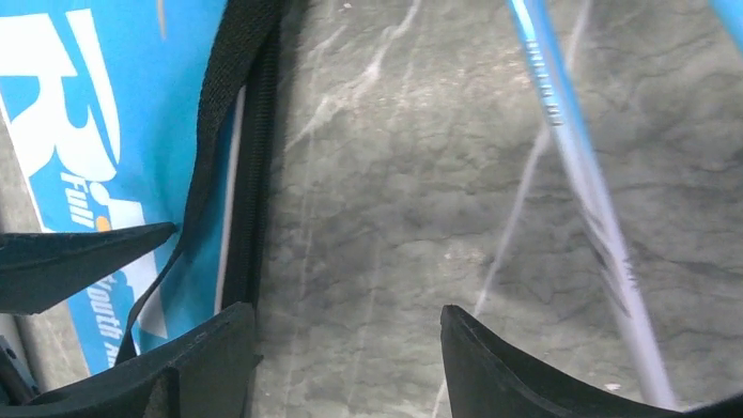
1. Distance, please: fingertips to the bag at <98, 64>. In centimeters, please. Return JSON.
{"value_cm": 16.7}
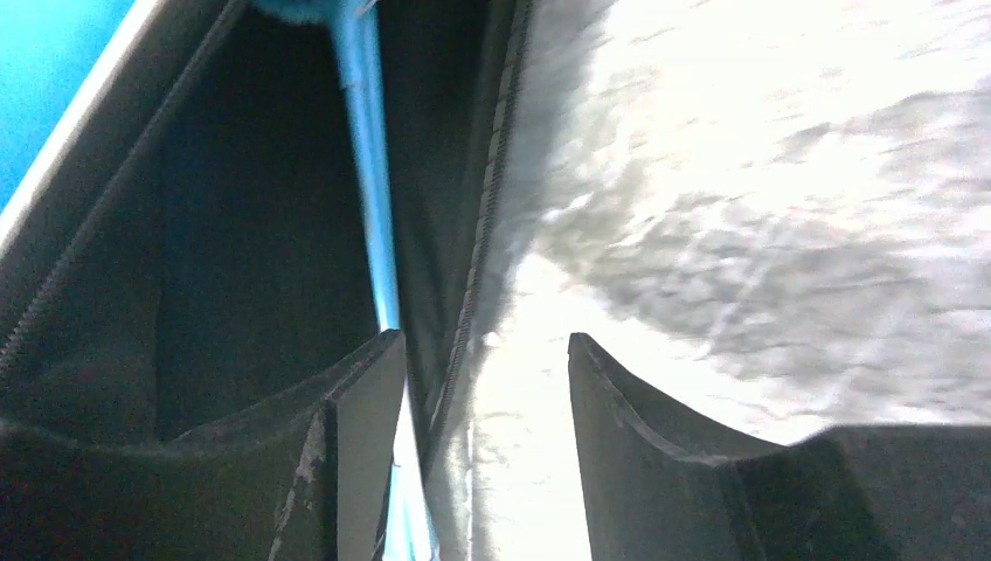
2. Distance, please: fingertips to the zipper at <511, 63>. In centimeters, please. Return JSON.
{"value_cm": 9.1}
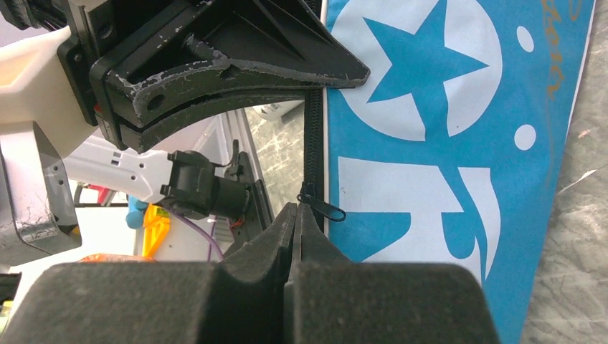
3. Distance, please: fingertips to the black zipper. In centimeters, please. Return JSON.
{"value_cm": 1.3}
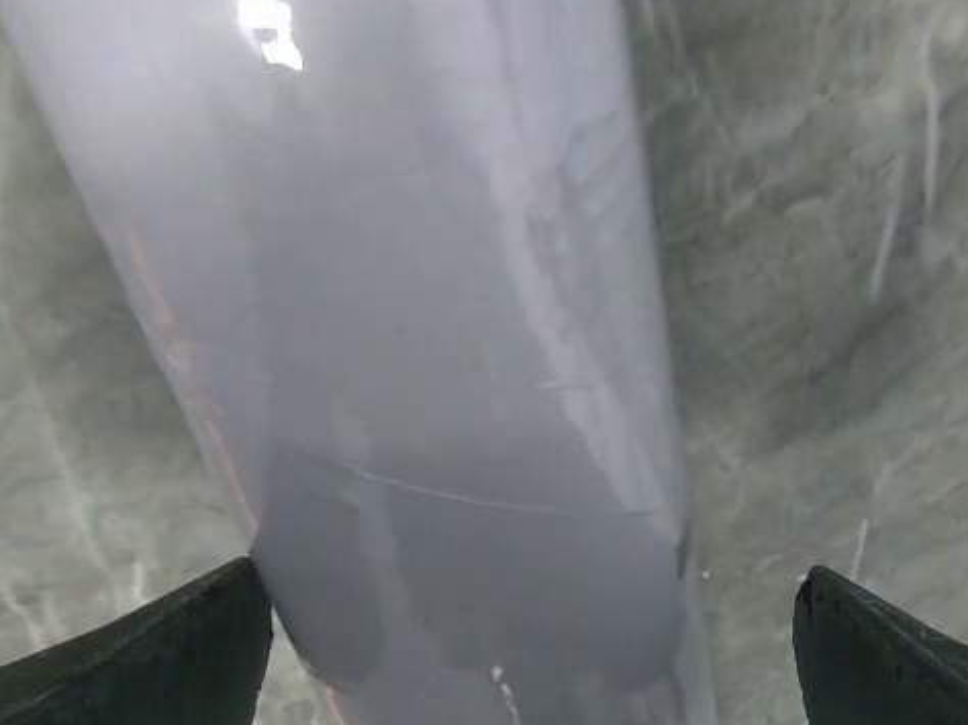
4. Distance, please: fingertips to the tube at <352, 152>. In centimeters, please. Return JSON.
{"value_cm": 7.7}
